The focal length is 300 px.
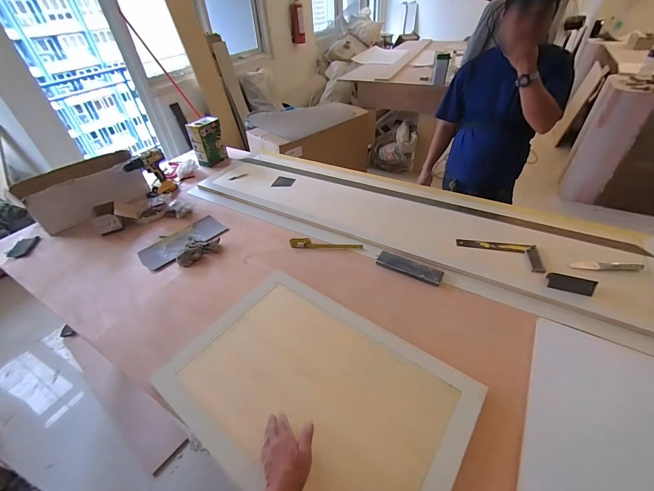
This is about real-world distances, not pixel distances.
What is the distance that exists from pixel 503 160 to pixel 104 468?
87.75 inches

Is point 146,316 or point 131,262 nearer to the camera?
point 146,316

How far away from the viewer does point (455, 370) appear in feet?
2.37

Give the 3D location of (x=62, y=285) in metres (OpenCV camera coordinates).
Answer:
(-0.917, 0.137, 1.028)

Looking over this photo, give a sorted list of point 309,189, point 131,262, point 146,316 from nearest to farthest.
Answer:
point 146,316, point 131,262, point 309,189

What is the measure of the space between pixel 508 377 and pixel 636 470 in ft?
0.91

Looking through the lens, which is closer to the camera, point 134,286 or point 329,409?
point 329,409

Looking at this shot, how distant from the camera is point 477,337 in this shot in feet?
2.50

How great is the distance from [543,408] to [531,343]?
0.504 feet

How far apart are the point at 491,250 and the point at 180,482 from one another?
5.122 ft

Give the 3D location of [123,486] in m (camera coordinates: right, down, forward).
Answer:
(-0.847, 1.001, 1.238)

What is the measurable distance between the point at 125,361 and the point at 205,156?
114.2 cm

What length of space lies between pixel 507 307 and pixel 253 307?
71.7cm

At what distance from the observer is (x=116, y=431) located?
1393 mm

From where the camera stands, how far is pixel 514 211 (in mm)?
1297

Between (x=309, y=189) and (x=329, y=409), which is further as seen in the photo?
(x=309, y=189)

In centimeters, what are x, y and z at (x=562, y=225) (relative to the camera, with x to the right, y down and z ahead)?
(91.8, -7.7, 116.0)

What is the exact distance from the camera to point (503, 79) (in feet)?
3.98

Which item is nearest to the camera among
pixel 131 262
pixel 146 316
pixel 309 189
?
pixel 146 316

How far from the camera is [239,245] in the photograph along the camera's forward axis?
114.8 centimetres

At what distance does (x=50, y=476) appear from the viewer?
4.081ft

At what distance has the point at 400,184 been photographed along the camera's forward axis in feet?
4.94

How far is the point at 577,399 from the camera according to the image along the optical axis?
2.302 feet
